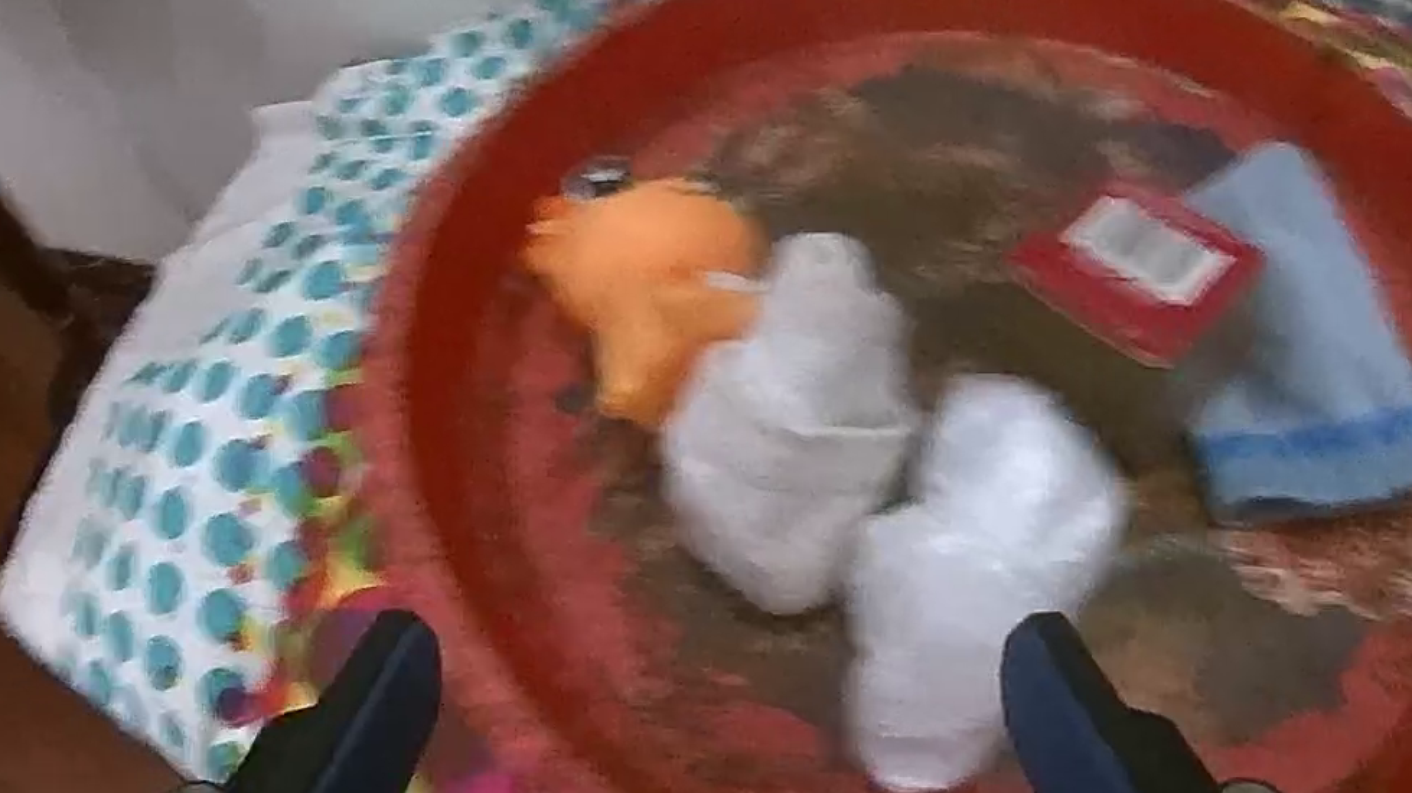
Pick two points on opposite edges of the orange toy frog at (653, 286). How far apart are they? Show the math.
Actual span ≈ 5.0 cm
Opposite edges: (580, 324), (760, 233)
Apparent span = √((760 - 580)² + (324 - 233)²) = 202 px
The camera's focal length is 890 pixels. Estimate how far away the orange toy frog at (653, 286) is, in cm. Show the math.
Distance from the camera = focal length · actual span / apparent span = 890 · 5.0 / 202 = 22.0 cm
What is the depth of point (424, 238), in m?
0.219
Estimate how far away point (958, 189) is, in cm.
26.6
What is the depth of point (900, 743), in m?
0.141
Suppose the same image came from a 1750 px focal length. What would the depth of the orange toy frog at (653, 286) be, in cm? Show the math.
Distance from the camera = focal length · actual span / apparent span = 1750 · 5.0 / 202 = 43.3 cm
